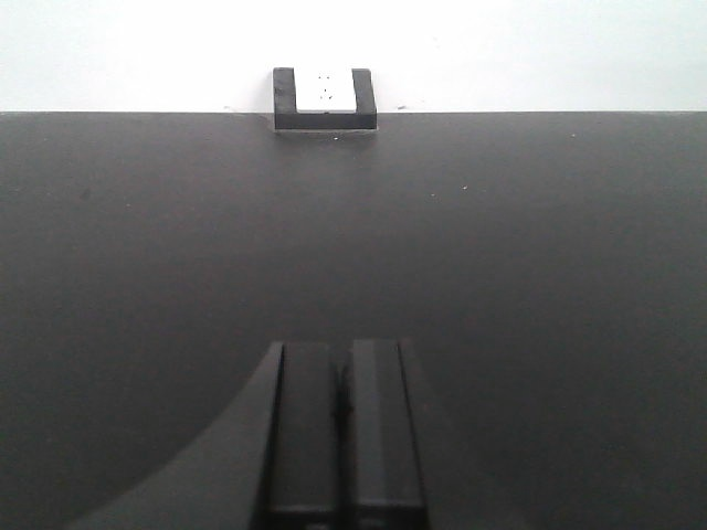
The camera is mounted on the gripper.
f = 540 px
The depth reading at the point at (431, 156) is 69.8 cm.
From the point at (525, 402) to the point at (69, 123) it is 69.0 cm.
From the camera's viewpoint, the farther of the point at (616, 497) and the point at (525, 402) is the point at (525, 402).
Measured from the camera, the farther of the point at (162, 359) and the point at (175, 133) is the point at (175, 133).
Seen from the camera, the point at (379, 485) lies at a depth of 15.4 cm.
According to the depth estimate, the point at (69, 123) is 75.1 cm from the camera.
